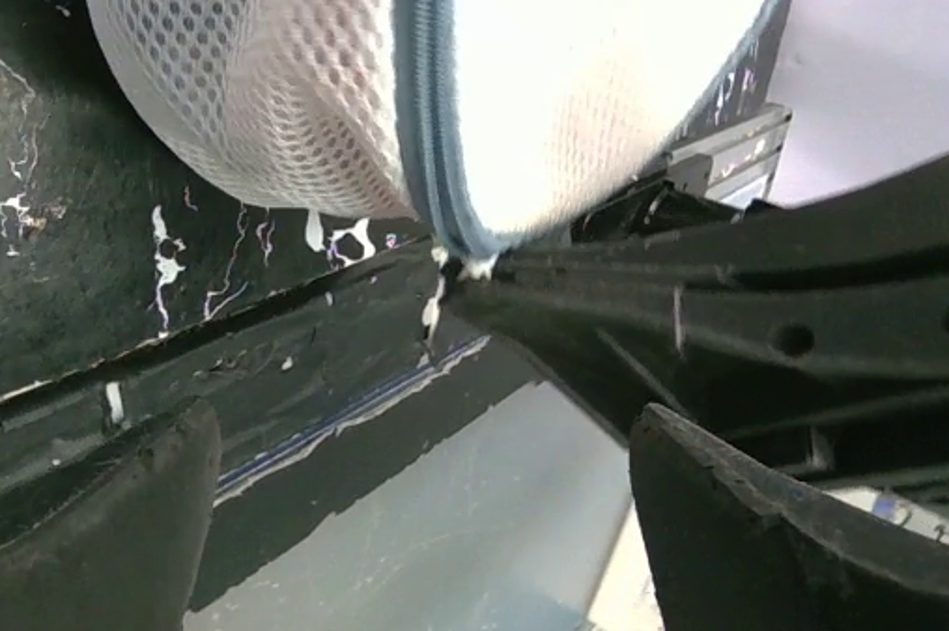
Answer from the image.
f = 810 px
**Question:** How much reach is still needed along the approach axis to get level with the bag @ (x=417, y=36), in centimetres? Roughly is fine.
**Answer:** 4

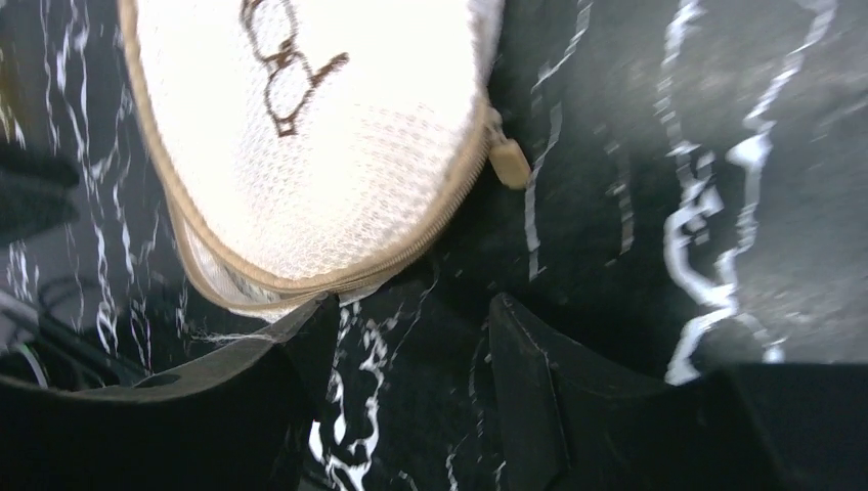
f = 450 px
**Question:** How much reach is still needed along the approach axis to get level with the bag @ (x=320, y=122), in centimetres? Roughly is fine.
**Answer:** 4

